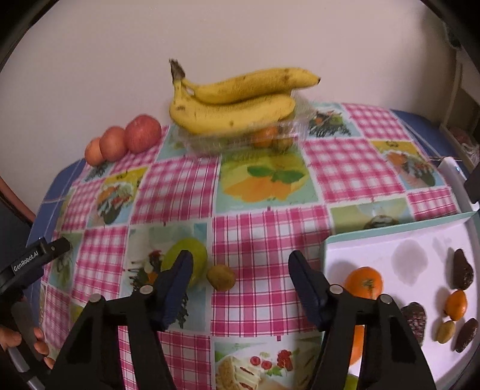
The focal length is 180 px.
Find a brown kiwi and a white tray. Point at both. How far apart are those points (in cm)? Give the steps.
Brown kiwi: at (221, 277), depth: about 14.6 cm
White tray: at (375, 249), depth: about 14.1 cm
Gap across the image: about 15.0 cm
Depth gap = 14.6 - 14.1 = 0.5 cm
Distance = sqrt(gap across the image^2 + depth gap^2) = sqrt(15.0^2 + 0.5^2) = 15.0 cm
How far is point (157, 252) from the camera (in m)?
0.19
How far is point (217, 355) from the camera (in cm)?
12.3
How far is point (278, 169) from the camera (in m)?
0.22
